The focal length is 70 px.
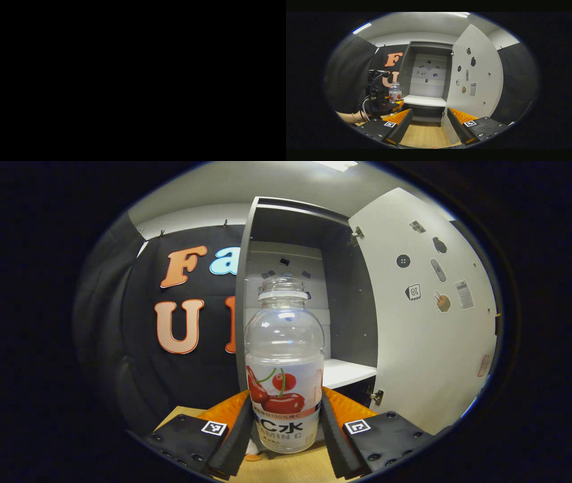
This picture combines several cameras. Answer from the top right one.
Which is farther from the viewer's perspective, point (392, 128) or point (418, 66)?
point (418, 66)

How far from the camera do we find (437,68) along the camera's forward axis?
306mm

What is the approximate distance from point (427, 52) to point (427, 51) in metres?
0.02

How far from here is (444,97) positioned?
27.7cm

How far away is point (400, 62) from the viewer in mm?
410

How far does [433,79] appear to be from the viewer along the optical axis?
12.25 inches

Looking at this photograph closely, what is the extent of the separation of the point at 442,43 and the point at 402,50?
1.039ft

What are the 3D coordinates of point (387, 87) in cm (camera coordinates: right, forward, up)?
(-25.0, 42.4, -0.3)

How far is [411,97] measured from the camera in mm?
279

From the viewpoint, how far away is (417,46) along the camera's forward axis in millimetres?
212

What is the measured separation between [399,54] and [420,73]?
9.76 inches

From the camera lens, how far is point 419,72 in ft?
1.02

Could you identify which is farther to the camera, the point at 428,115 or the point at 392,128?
the point at 428,115

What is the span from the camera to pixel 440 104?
0.734 feet

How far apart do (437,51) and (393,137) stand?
11.35 inches

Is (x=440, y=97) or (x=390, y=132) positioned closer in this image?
(x=390, y=132)

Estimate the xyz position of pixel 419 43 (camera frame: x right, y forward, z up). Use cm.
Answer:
(-2.7, 20.6, 16.7)

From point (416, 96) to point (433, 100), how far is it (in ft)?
0.27

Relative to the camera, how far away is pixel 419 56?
0.988 ft

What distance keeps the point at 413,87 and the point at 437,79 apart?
11.0 cm

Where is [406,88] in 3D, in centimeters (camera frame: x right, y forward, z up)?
(-8.0, 27.0, -0.3)
